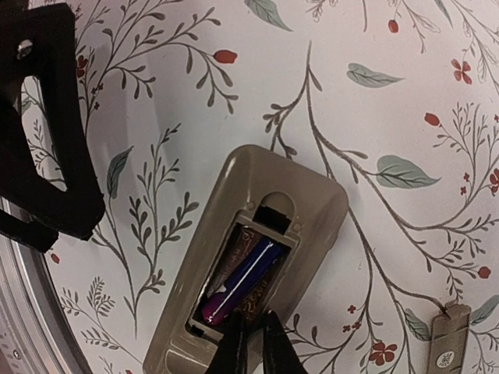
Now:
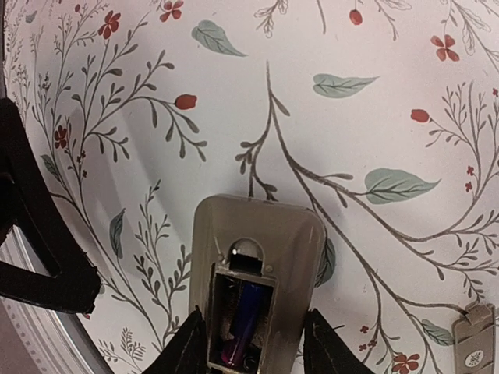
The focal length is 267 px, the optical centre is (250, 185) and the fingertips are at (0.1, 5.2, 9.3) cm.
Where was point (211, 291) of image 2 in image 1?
[224, 240]
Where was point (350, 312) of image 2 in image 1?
[342, 288]
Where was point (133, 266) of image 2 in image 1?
[126, 209]
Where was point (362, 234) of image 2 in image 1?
[366, 211]
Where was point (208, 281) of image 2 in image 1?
[225, 230]
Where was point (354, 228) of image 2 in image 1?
[360, 204]
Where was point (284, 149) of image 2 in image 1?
[310, 119]
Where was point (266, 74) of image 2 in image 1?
[307, 51]
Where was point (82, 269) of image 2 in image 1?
[91, 192]
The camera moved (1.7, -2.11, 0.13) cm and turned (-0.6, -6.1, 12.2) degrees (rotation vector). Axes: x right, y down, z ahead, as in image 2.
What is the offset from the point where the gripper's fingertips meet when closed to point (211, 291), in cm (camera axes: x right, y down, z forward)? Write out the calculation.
Match in image 1: (224, 240)
Lens distortion: too large to triangulate
Depth by eye ≈ 9.2 cm
Right of the camera ≈ -1.4 cm
Down from the camera ≈ 3.9 cm
Offset = (right, down, depth) - fingertips = (-1.4, 3.9, 9.2) - (0.1, 5.2, 9.3) = (-1.5, -1.3, -0.1) cm
Would closing now pinch that exact spot? maybe
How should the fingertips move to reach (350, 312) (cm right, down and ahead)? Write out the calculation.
Match in image 1: (342, 288)
Lens distortion: too large to triangulate
Depth by eye ≈ 10.0 cm
Right of the camera ≈ 4.3 cm
Down from the camera ≈ 5.4 cm
Offset = (right, down, depth) - fingertips = (4.3, 5.4, 10.0) - (0.1, 5.2, 9.3) = (4.2, 0.2, 0.7) cm
Would closing now pinch that exact spot? maybe
